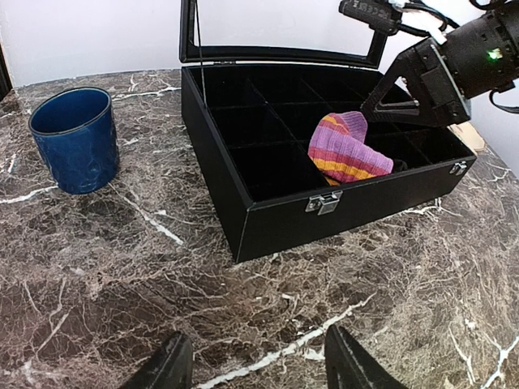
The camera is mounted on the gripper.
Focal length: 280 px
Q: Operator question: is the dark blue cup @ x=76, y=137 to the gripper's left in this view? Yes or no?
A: Yes.
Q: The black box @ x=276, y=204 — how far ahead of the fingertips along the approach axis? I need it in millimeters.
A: 110 millimeters.
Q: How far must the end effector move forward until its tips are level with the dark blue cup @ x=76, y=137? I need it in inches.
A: 5.8 inches.
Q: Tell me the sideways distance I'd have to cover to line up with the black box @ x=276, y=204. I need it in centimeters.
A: Right 1.4 centimeters.
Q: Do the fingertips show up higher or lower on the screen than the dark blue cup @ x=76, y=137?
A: Lower.
